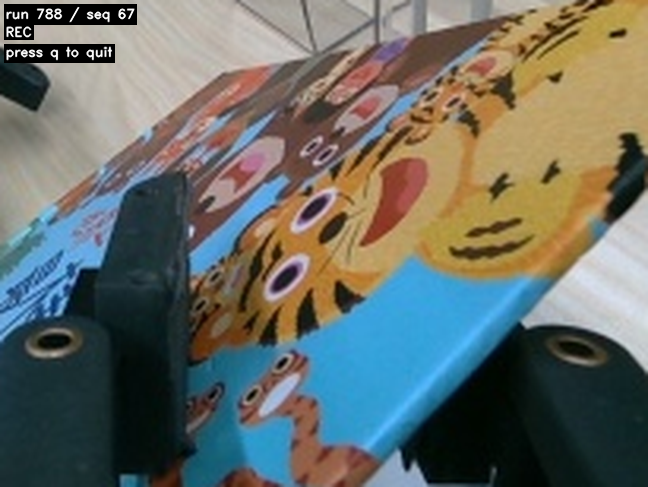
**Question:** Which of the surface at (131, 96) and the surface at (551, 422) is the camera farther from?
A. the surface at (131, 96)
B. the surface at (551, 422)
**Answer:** A

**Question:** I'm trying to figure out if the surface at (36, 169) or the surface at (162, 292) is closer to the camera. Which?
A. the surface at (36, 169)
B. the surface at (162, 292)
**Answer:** B

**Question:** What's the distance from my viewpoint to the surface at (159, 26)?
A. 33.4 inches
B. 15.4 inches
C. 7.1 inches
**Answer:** B

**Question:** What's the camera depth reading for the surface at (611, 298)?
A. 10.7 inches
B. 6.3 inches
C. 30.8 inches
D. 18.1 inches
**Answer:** A

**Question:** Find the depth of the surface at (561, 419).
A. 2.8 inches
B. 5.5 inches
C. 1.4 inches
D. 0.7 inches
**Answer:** A

